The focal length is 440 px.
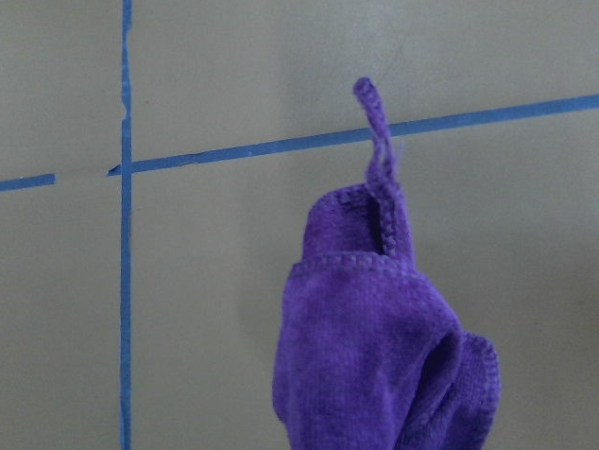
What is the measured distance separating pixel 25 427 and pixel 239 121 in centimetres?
31.5

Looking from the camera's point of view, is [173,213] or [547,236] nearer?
[547,236]

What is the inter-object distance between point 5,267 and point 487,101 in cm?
43.1

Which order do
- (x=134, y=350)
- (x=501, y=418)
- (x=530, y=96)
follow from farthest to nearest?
(x=134, y=350) > (x=530, y=96) > (x=501, y=418)

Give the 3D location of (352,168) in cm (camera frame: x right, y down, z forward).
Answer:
(4.2, -4.4, 34.0)

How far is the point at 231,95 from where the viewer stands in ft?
1.213

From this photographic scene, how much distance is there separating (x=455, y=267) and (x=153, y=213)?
0.246 m

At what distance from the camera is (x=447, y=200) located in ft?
1.057

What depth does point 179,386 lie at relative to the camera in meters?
0.345

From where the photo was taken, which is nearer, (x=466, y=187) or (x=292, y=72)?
(x=466, y=187)

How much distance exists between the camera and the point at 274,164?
35.4 centimetres

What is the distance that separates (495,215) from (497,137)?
0.190 feet

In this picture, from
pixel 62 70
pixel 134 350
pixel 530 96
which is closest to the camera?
pixel 530 96

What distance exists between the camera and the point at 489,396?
0.186m

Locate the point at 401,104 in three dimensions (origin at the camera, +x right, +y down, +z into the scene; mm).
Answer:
(79, -94, 339)

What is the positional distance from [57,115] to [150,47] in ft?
0.355

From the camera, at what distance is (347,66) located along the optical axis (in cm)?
35.2

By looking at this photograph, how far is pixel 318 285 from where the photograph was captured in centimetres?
17.9

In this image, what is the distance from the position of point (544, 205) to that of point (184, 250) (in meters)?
0.275

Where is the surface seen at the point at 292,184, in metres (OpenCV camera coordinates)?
(-0.006, -0.032, 0.348)

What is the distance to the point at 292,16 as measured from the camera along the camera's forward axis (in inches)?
14.48

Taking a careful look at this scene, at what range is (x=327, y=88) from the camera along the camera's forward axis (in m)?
0.353

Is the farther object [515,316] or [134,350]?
[134,350]
